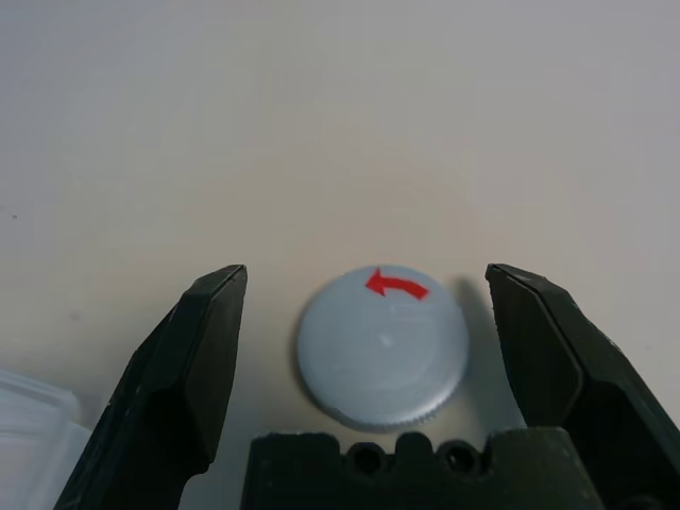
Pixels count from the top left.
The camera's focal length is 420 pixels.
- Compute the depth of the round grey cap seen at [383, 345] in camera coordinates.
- Roughly 12.5cm
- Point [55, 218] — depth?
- Roughly 17.9cm
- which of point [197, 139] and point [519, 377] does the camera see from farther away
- Point [197, 139]
